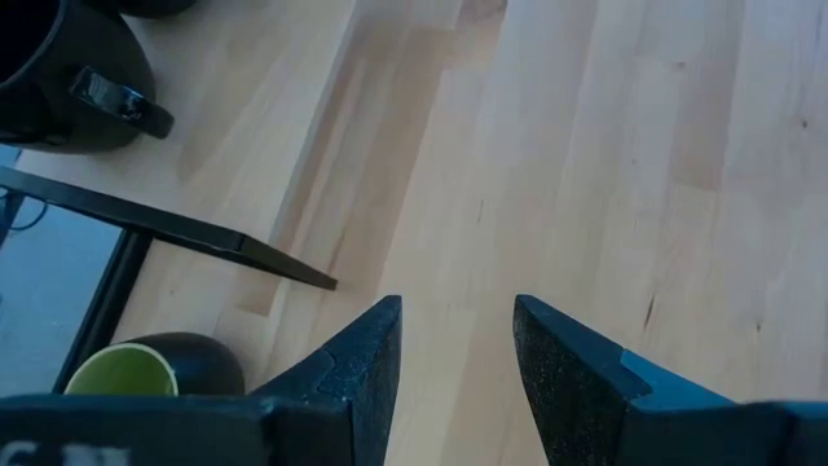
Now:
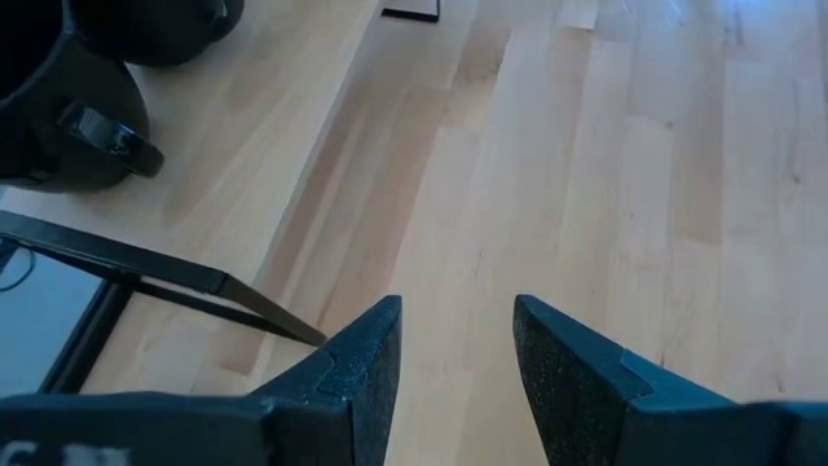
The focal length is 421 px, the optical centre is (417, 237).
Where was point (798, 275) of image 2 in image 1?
[791, 221]
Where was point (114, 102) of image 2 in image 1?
[119, 63]
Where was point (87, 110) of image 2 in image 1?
[95, 76]
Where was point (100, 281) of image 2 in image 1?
[120, 230]
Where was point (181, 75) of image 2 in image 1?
[180, 26]
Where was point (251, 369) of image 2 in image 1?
[269, 311]
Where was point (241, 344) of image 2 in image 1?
[259, 288]
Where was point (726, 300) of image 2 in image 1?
[718, 246]
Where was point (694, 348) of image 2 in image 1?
[682, 291]
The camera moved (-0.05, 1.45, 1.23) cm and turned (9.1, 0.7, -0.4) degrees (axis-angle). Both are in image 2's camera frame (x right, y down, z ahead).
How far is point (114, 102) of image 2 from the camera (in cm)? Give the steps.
In image 1: (119, 63)
Lens distortion: small
With the camera's turn undone = (119, 63) rotated by (-9.1, -0.7, 0.4) degrees = (128, 134)
Shift in y = 134 − 102 = 32 px
Pixels from centre = 134 − 237 = -103 px
Depth = (focal length × move down − pixels from centre × move ahead) / shift = (421 × 1.45 − (-103) × 1.23) / 32 = (610.45 − (-126.69)) / 32 = 737.14 / 32 = 23.0 cm
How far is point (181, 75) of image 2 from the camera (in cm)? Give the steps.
In image 1: (180, 26)
Lens distortion: small
With the camera's turn undone = (180, 26) rotated by (-9.1, -0.7, 0.4) degrees = (190, 101)
Shift in y = 101 − 75 = 26 px
Pixels from centre = 101 − 237 = -136 px
Depth = (focal length × move down − pixels from centre × move ahead) / shift = (421 × 1.45 − (-136) × 1.23) / 26 = (610.45 − (-167.28)) / 26 = 777.73 / 26 = 29.9 cm
